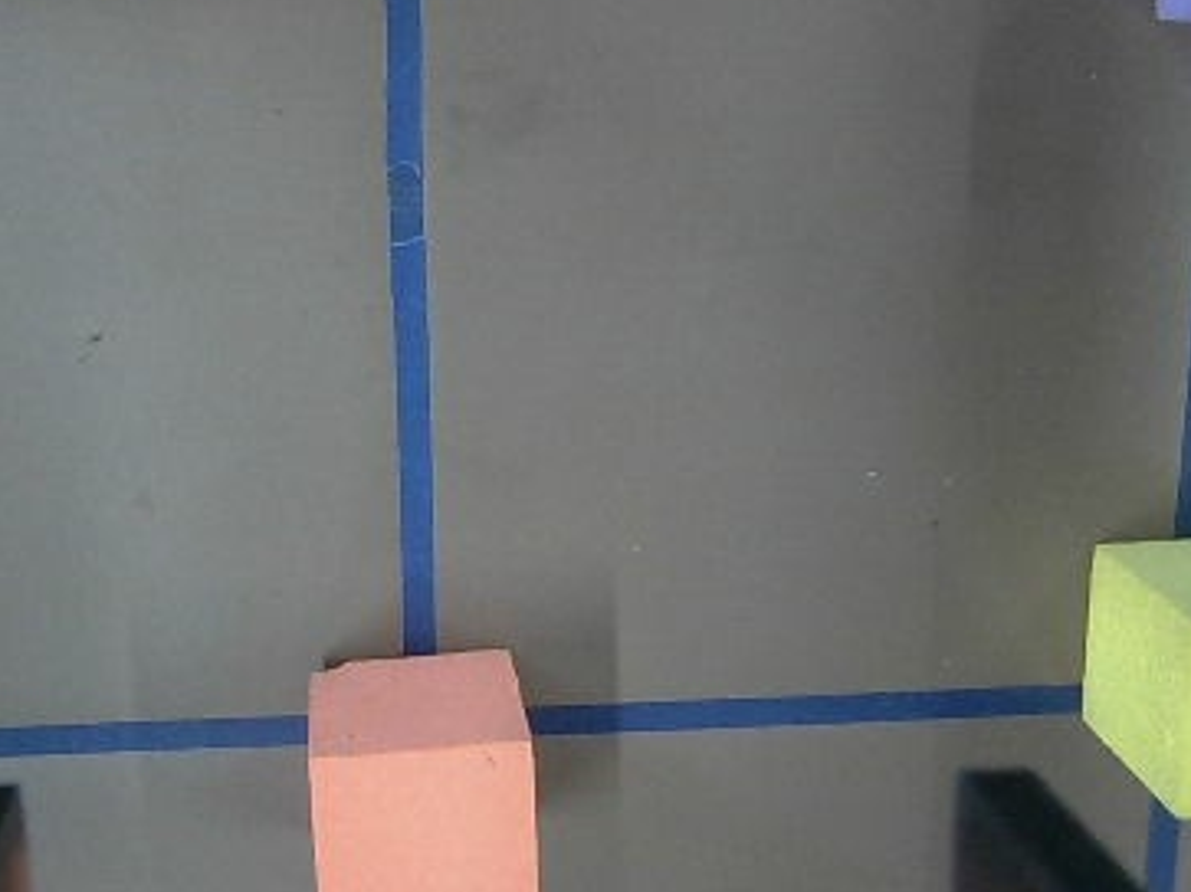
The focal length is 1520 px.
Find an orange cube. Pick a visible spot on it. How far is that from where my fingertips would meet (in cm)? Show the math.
Where the fingertips would meet: at (483, 822), depth ≈ 16.0 cm
Orange cube: at (421, 755), depth ≈ 41.5 cm
Ahead = object depth - fingertip depth = 41.5 - 16.0 = 25.5 cm
Right of the fingertips ≈ 0.0 cm
Down from the fingertips ≈ 7.8 cm
Total distance = sqrt(ahead^2 + right^2 + down^2) = sqrt(25.5^2 + 0.0^2 + 7.8^2) = 26.7 cm
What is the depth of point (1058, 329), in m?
0.45
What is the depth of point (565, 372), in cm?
45.4
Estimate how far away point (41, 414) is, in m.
0.46
